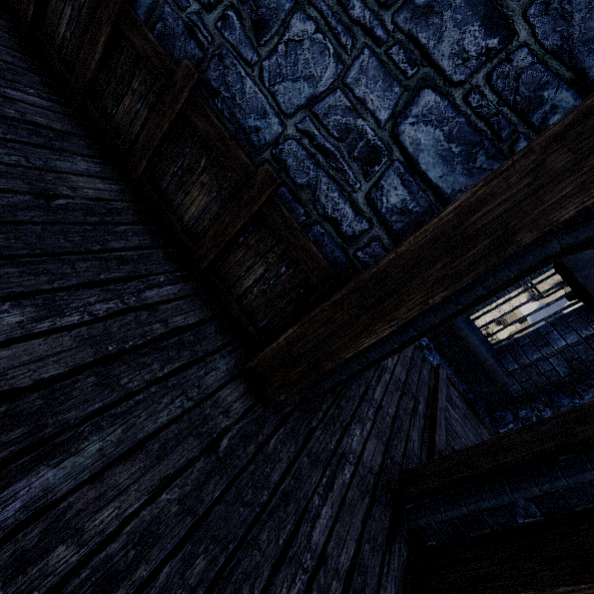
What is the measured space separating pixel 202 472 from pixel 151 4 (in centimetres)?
336

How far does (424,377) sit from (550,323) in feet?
10.5

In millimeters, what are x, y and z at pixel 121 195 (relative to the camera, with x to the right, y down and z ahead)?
(-1505, -866, 2712)

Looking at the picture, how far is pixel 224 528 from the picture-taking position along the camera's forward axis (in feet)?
5.51

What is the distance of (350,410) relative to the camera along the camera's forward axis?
326 cm

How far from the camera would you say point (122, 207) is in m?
2.63

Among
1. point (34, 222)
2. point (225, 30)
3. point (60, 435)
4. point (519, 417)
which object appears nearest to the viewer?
point (60, 435)

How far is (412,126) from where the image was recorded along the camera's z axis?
191 centimetres

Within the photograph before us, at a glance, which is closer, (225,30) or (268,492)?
(268,492)

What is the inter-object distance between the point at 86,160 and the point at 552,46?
3176mm

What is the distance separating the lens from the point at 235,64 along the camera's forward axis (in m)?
2.29

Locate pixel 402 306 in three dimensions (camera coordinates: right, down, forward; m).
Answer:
(0.61, 0.06, 1.86)

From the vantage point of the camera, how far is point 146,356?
1961mm

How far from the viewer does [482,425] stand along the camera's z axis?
602 centimetres

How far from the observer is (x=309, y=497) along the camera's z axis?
2.22 meters

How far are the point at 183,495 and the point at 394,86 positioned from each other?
256cm

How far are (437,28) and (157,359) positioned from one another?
2483 mm

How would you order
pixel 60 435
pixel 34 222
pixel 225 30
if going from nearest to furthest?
pixel 60 435, pixel 34 222, pixel 225 30

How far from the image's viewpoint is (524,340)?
6766 millimetres

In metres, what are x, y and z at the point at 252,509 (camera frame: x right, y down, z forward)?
(-0.27, 1.27, 1.86)

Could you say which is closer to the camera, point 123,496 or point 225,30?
point 123,496

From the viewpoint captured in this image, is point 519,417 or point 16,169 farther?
point 519,417

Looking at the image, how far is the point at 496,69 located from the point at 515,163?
1.90 ft
